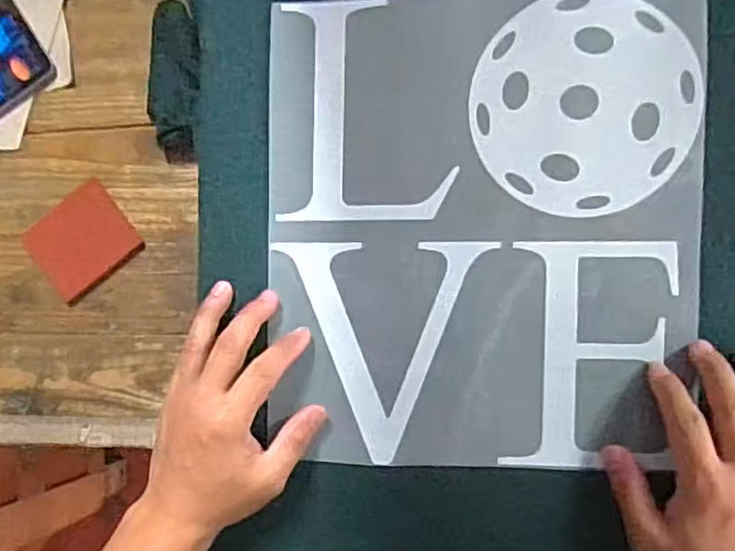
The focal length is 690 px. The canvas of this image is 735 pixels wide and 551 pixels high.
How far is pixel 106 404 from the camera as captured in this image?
1.977 feet

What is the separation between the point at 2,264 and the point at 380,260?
0.37 metres

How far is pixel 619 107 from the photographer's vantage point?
1.603 ft

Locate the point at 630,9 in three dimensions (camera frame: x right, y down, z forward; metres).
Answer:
(0.168, -0.168, 0.494)

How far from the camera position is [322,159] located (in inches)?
19.23

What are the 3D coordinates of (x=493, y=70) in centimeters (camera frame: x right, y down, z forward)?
(8.1, -13.2, 49.1)

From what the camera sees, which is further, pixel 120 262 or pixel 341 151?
pixel 120 262

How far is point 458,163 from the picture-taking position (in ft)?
1.58

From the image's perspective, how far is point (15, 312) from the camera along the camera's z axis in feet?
2.01

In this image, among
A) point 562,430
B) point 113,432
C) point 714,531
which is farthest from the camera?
point 113,432

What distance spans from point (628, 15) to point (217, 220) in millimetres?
304

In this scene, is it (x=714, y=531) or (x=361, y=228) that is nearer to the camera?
(x=714, y=531)

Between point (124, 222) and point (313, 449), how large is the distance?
0.29 m

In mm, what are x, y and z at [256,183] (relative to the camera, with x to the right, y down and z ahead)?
(-80, -61, 487)

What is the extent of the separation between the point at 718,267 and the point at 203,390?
344mm

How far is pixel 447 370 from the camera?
471 mm

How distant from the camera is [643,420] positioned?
0.49 meters

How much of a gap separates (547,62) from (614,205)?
10.5 centimetres

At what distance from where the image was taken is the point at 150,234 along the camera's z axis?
617mm

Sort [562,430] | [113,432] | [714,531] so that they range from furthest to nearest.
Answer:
[113,432]
[562,430]
[714,531]

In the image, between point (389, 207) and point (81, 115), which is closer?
point (389, 207)

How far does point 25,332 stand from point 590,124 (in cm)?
50.1

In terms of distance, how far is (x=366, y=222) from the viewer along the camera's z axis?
0.48 m
